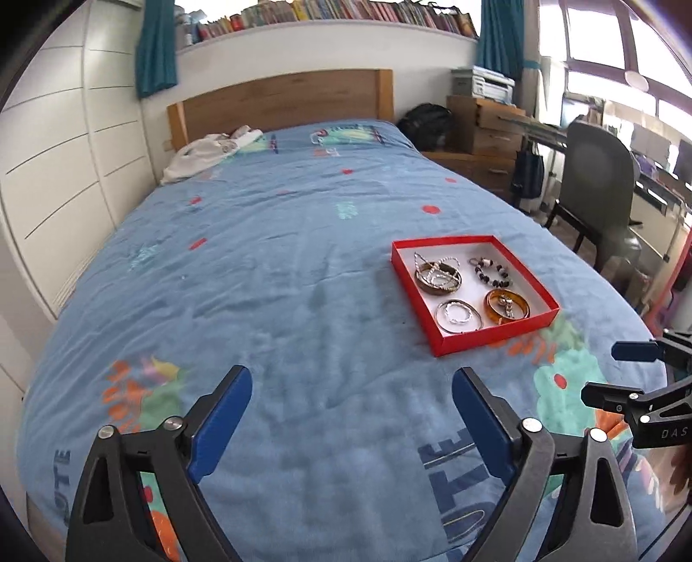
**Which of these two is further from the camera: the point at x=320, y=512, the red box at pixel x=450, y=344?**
The red box at pixel x=450, y=344.

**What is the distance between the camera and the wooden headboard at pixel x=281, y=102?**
136.6 centimetres.

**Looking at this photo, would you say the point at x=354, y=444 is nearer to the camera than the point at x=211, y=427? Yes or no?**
No.

